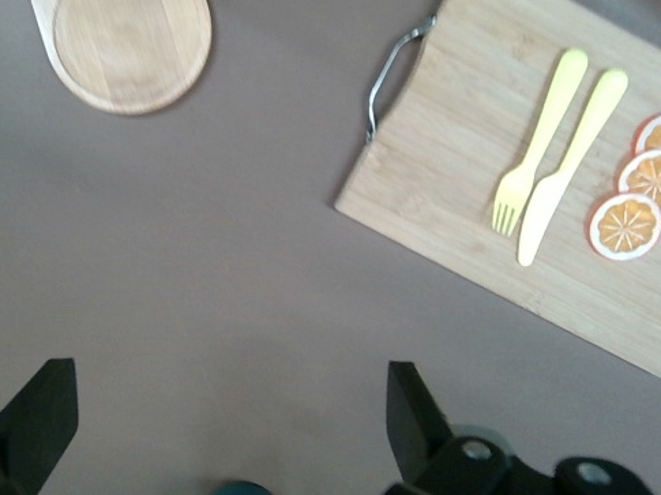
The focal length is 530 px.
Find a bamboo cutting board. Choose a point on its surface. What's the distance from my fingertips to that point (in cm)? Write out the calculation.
Where the fingertips would meet: pixel (231, 391), depth ~ 16.4 cm
Bamboo cutting board: pixel (455, 130), depth ~ 43.1 cm
Ahead = object depth - fingertip depth = 43.1 - 16.4 = 26.7 cm
Right of the fingertips ~ 16.7 cm
Down from the fingertips ~ -11.2 cm
Total distance = sqrt(ahead**2 + right**2 + down**2) = sqrt(26.7**2 + 16.7**2 + (-11.2)**2) = 33.4 cm
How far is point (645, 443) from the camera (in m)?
0.47
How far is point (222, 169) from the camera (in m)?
0.45
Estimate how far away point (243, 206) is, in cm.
45.1
